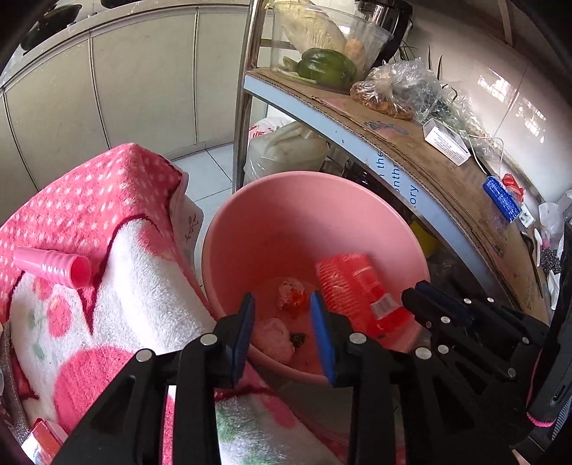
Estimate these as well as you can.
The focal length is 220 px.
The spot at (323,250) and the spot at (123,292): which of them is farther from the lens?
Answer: The spot at (323,250)
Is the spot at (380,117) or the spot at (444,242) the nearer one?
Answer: The spot at (444,242)
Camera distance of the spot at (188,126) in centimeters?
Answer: 80.1 cm
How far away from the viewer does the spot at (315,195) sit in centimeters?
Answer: 27.1 cm
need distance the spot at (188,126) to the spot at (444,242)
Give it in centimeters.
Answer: 98.8 cm
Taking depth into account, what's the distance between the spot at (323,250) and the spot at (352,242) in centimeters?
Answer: 5.3 cm
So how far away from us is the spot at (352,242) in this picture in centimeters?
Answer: 30.4 cm
